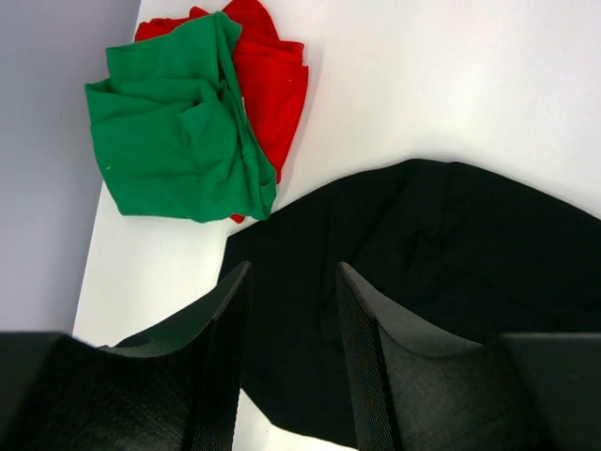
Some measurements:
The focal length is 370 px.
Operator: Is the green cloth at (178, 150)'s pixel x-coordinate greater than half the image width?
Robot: no
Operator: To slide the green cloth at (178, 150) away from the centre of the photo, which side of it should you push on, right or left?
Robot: right
